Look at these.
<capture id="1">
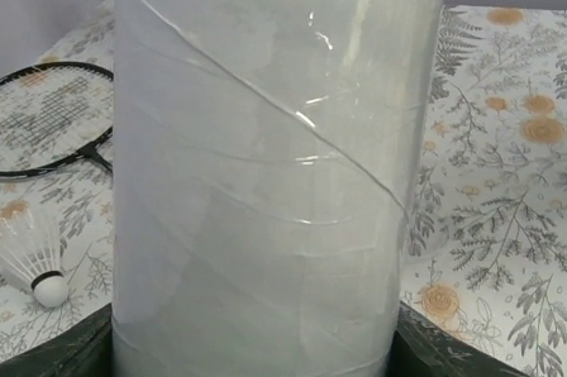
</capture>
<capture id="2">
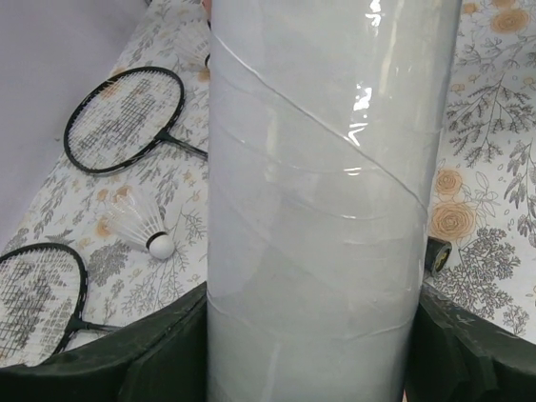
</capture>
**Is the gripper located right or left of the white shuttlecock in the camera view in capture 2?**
Right

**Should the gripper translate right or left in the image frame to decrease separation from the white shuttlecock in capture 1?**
Left

